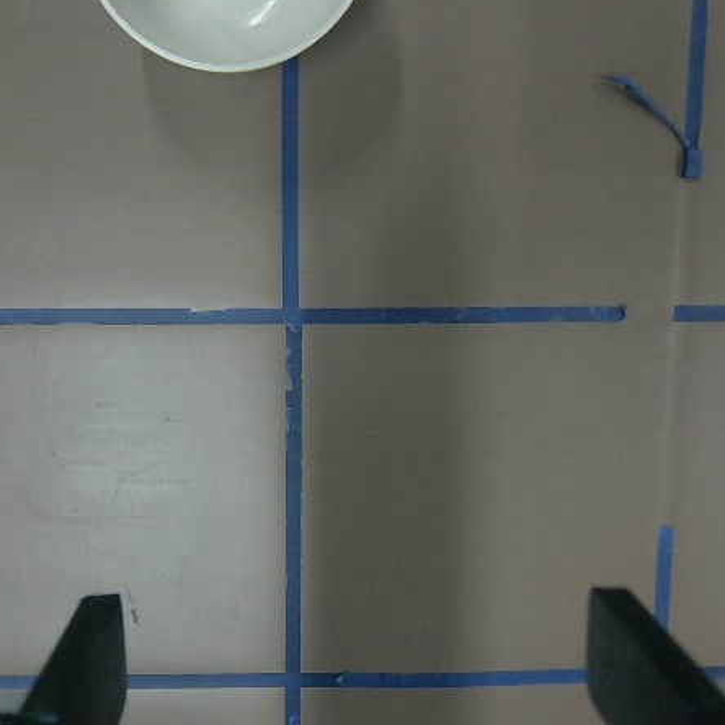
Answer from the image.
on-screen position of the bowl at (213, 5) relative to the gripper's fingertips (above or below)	above
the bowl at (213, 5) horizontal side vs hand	left
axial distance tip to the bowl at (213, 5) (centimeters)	29.7
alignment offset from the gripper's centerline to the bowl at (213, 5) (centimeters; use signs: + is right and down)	(-6.0, -21.4)
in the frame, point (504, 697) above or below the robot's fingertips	below
